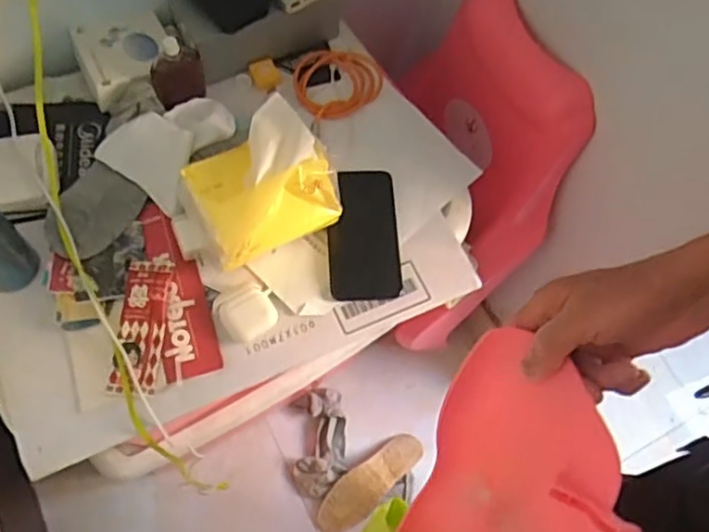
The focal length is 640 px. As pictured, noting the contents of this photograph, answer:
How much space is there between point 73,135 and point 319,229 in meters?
0.295

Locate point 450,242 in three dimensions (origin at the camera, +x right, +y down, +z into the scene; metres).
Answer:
(0.107, -0.026, 0.711)

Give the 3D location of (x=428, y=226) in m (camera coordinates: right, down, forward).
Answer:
(0.082, -0.044, 0.710)

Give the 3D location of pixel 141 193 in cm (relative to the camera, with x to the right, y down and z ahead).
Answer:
(-22.4, -7.6, 67.2)

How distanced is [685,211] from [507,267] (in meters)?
0.248

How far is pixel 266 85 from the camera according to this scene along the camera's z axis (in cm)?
76.9

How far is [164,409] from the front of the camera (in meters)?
0.609

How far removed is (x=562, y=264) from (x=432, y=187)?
0.298 meters

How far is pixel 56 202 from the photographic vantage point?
65.2 cm

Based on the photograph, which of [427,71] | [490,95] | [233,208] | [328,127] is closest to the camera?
[233,208]

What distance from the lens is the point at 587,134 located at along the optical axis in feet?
2.611

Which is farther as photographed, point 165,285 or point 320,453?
point 320,453

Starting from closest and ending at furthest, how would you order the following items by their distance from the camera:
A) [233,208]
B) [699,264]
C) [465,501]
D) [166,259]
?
[699,264] < [465,501] < [233,208] < [166,259]

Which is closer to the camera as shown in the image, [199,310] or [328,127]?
[199,310]

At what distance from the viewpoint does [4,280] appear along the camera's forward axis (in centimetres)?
63.1

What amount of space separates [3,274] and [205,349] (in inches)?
8.22

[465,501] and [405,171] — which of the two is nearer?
[465,501]

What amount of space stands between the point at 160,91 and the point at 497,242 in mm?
503

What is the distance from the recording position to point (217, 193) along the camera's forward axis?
0.612 meters

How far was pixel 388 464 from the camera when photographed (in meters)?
1.169

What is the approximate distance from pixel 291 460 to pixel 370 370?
223 mm

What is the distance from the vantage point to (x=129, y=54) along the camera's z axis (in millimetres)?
709

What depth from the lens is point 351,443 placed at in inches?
46.57
